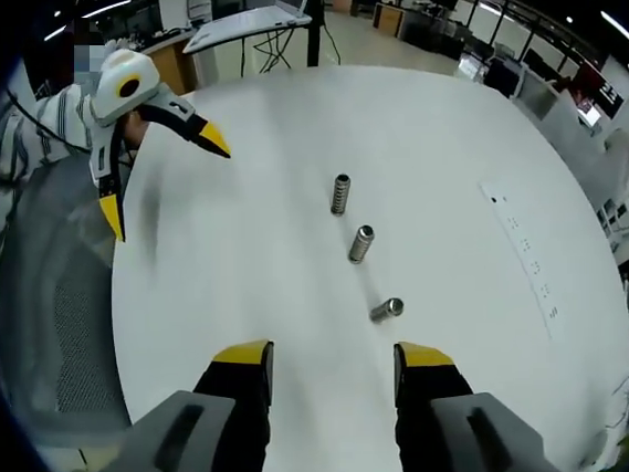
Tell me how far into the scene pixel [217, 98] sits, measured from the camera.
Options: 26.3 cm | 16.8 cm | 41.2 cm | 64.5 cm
41.2 cm

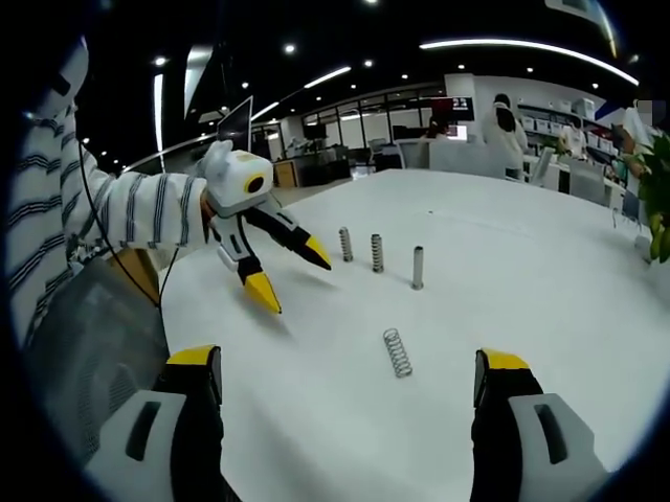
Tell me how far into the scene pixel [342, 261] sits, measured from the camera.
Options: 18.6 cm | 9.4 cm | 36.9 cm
36.9 cm

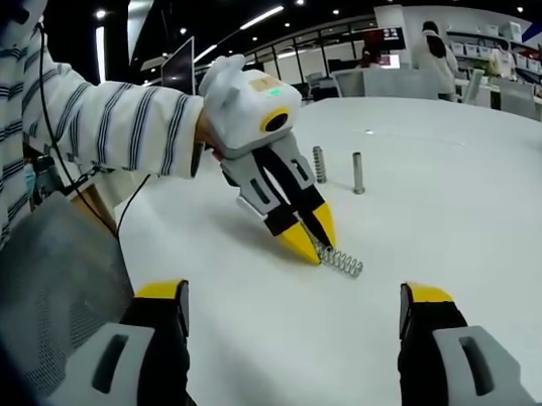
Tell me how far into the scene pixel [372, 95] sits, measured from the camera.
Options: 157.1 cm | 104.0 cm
104.0 cm

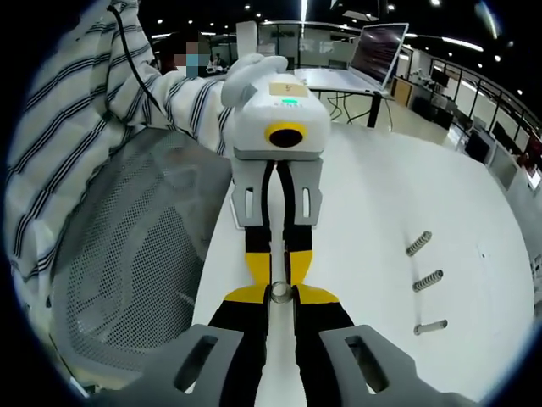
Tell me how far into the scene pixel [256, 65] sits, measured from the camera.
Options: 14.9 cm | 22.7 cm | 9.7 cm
9.7 cm

